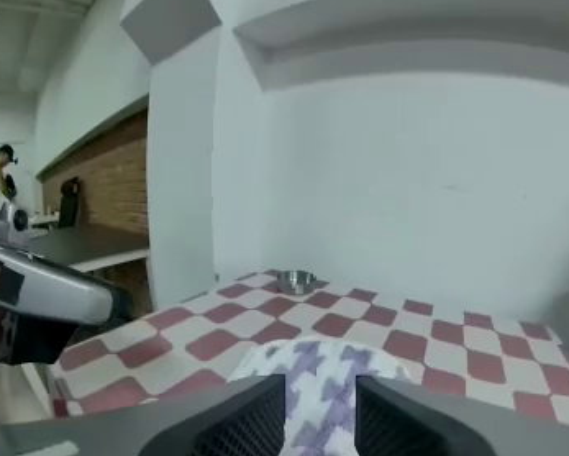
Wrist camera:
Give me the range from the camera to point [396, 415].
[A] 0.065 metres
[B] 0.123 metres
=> [A] 0.065 metres
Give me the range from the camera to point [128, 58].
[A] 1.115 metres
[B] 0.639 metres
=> [A] 1.115 metres
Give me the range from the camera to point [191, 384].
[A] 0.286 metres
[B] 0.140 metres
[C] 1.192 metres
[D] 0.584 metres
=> [A] 0.286 metres
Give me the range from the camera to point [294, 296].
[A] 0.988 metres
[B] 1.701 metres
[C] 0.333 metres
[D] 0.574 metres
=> [D] 0.574 metres
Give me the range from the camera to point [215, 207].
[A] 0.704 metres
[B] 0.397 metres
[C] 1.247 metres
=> [A] 0.704 metres
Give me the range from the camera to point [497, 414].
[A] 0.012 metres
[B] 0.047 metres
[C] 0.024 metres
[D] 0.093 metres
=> [B] 0.047 metres
